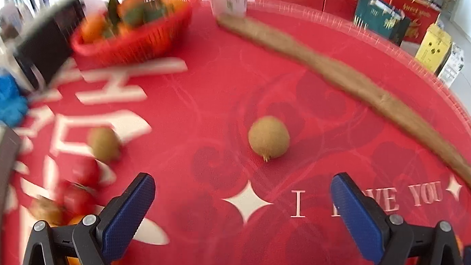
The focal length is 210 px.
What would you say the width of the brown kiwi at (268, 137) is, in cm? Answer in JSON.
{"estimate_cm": 2.6}

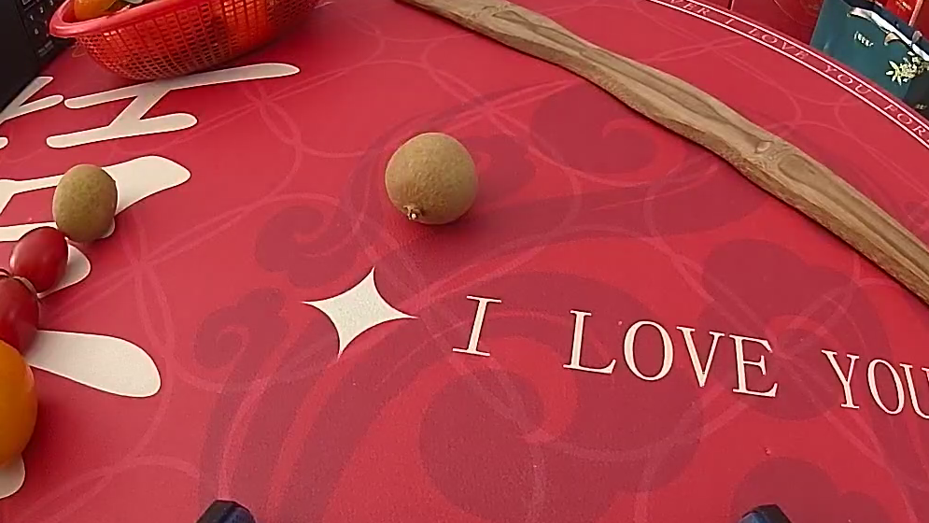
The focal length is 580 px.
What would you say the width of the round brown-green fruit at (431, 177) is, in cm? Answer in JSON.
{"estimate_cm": 2.7}

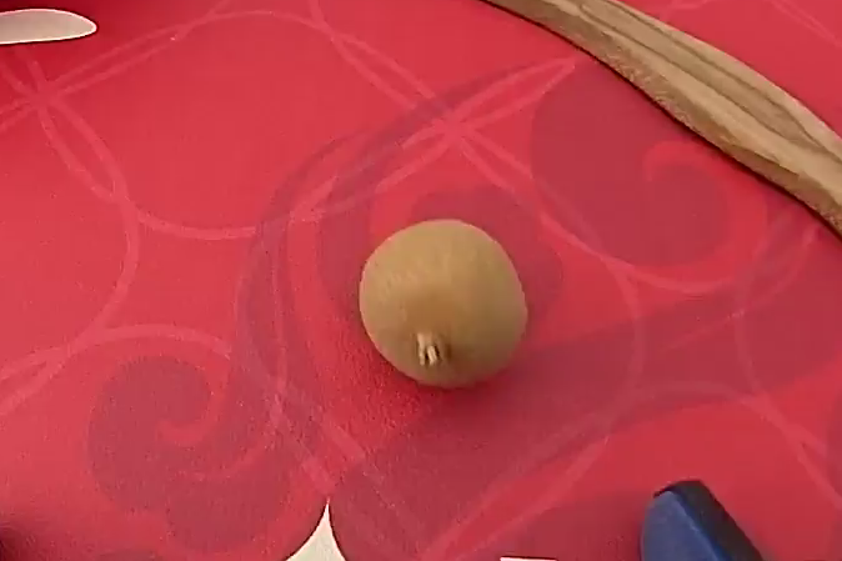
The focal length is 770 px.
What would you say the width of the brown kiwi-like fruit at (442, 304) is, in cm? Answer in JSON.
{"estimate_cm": 2.5}

